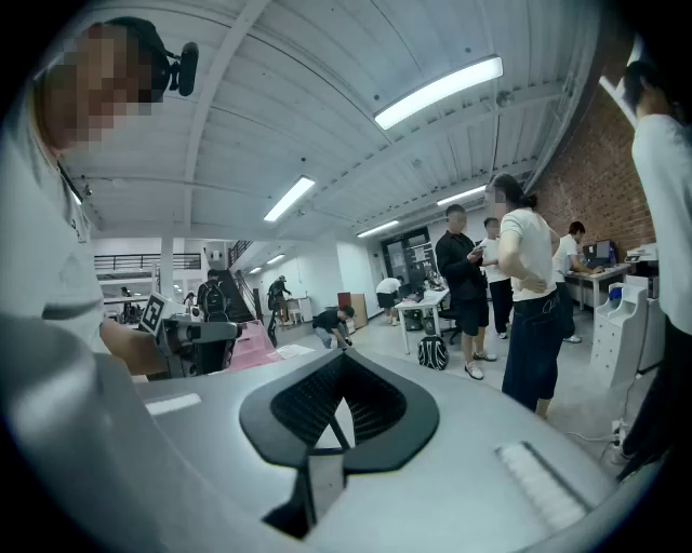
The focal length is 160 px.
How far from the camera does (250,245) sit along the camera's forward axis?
505.9 centimetres

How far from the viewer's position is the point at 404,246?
5.497 meters

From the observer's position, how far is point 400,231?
5.396 m

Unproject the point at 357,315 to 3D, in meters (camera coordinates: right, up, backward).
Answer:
(0.244, -1.182, -4.062)

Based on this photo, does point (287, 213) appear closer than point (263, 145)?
No

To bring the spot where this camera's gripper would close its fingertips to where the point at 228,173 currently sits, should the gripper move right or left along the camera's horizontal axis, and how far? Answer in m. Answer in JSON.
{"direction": "left", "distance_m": 1.596}

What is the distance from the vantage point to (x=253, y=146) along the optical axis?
1466 mm

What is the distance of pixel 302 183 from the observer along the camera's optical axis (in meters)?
1.804

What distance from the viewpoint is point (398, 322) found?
392.2 centimetres

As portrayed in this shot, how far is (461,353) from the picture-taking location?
177.5 centimetres

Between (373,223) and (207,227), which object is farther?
(373,223)

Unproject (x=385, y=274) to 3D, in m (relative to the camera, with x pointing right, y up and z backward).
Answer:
(1.349, -0.194, -5.768)

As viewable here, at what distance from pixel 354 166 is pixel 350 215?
1.807 metres

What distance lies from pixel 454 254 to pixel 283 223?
345.5cm

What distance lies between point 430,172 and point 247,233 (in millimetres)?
4066

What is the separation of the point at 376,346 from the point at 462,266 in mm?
2145

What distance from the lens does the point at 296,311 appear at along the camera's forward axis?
465.6cm

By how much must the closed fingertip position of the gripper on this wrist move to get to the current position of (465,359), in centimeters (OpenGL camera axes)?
(124.5, -89.3, -127.4)

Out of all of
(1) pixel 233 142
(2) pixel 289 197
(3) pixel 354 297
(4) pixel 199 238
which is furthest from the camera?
(3) pixel 354 297

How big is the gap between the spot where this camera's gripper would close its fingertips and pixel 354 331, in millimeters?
3955

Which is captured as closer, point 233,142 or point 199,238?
point 233,142

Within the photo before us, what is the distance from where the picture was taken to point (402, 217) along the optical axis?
4.556 m

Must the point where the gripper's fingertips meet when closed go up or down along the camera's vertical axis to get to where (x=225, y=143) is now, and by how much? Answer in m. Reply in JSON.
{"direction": "up", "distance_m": 1.442}

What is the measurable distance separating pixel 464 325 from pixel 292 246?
5.262 metres

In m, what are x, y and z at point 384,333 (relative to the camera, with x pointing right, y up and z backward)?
(0.793, -1.383, -3.369)

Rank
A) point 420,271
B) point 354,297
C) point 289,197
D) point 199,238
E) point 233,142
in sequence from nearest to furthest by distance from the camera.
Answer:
1. point 233,142
2. point 289,197
3. point 199,238
4. point 354,297
5. point 420,271

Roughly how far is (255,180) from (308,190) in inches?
35.12
